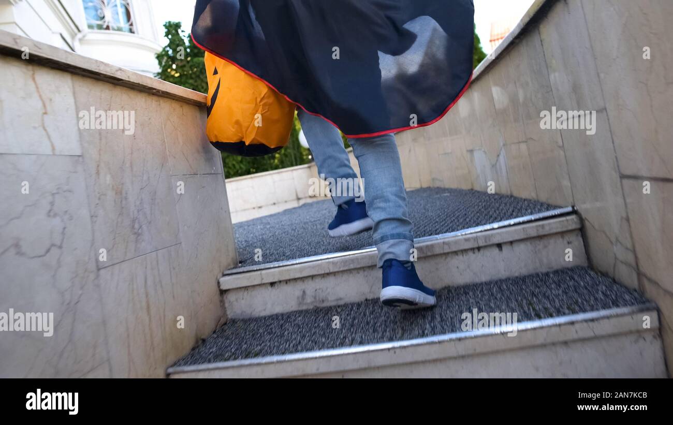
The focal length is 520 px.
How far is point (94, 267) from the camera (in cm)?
79.4
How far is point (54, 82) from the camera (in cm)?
77.4
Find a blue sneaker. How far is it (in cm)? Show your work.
Pixel: (404, 287)
Endpoints: (383, 269), (427, 307)
Apparent span = sqrt((427 - 383)^2 + (307 - 269)^2) = 58 px
Actual span: about 10.2 cm
Distance from the camera = focal length * actual span / apparent span = 520 * 10.2 / 58 = 91.4 cm
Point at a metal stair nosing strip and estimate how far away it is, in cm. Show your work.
Pixel: (439, 346)
Endpoints: (170, 377), (657, 319)
Apparent span = sqrt((657 - 170)^2 + (377 - 319)^2) = 490 px
Actual span: about 79.4 cm
Distance from the camera = focal length * actual span / apparent span = 520 * 79.4 / 490 = 84.3 cm
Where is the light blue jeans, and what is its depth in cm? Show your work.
Pixel: (372, 177)
Endpoints: (301, 109), (412, 247)
Apparent span = sqrt((412 - 301)^2 + (247 - 109)^2) = 177 px
Actual span: about 32.9 cm
Distance from the camera = focal length * actual span / apparent span = 520 * 32.9 / 177 = 96.7 cm
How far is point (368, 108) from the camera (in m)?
0.904
